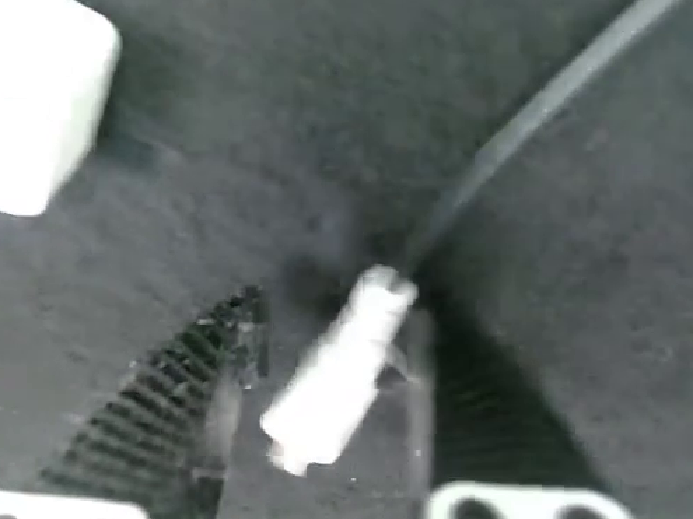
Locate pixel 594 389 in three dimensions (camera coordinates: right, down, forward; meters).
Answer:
(0.054, 0.028, 0.140)

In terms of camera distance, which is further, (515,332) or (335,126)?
(515,332)

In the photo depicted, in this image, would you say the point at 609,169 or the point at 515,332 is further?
the point at 515,332

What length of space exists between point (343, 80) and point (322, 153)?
0.048ft

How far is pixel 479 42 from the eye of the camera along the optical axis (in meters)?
0.091

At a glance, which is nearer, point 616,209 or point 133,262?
point 616,209

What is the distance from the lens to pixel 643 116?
0.094 metres

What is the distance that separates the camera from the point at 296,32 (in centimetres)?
9.4

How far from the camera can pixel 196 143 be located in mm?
112

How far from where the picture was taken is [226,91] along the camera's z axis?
0.104 m

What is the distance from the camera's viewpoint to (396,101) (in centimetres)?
10.0

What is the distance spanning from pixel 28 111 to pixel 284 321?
0.229 ft

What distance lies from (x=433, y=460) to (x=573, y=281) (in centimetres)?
4.9

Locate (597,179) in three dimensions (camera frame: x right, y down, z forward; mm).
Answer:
(40, -13, 103)

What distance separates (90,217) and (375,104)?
68 millimetres

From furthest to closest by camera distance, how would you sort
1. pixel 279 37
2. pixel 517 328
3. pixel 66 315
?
1. pixel 66 315
2. pixel 517 328
3. pixel 279 37

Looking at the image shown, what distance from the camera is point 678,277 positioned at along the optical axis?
0.114 metres

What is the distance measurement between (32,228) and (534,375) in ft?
0.375

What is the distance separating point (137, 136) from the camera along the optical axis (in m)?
0.114

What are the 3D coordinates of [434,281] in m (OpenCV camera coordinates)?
(0.017, 0.004, 0.126)

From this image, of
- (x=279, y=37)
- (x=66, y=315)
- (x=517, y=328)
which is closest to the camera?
(x=279, y=37)

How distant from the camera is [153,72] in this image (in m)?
0.104

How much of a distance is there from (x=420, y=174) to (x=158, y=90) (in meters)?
0.047
